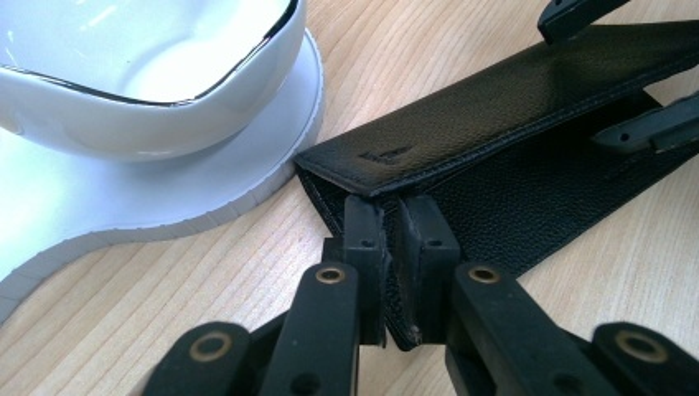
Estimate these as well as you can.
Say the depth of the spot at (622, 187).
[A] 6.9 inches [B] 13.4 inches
[A] 6.9 inches
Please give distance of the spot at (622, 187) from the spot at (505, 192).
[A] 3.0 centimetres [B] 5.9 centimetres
[B] 5.9 centimetres
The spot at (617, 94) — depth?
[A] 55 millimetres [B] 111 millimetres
[B] 111 millimetres
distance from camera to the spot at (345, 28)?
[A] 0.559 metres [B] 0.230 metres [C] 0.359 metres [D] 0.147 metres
[B] 0.230 metres
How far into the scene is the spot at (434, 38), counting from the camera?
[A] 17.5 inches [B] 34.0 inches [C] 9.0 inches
[C] 9.0 inches
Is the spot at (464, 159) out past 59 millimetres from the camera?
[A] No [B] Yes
[B] Yes
